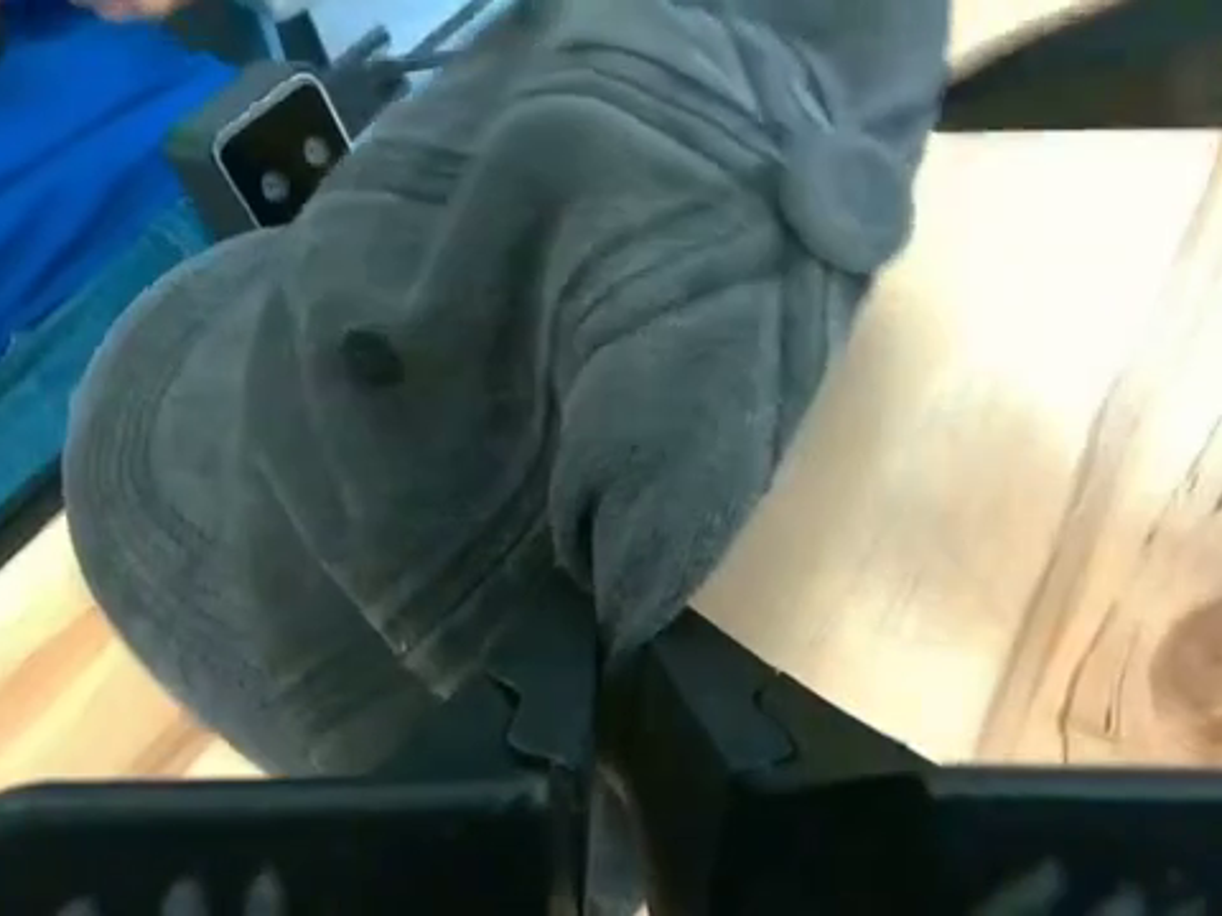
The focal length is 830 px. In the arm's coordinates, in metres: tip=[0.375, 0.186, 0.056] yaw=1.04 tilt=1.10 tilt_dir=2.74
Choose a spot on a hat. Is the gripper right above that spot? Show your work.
Hat: pixel (464, 382)
Where the gripper would land: (608, 597)
Offset right in the picture ≈ -0.013 m
Offset up in the picture ≈ 0.018 m
Picture right, in the arm's axes = (cos(yaw), sin(yaw)) = (cos(1.04), sin(1.04)) = (0.506, 0.862)
Picture up, in the arm's axes = (-sin(yaw), cos(yaw)) = (-0.862, 0.506)
Move = offset right × picture right + offset up × picture up = -0.013 × (0.506, 0.862) + 0.018 × (-0.862, 0.506) = (-0.022, -0.002) m
Target = tip + move = (0.375, 0.186) + (-0.022, -0.002) = (0.353, 0.184) m
Length of the move = √((-0.022)² + (-0.002)²) = 0.022 m
Lined up (within 0.02 m)? 0.022 ≥ 0.02, so no
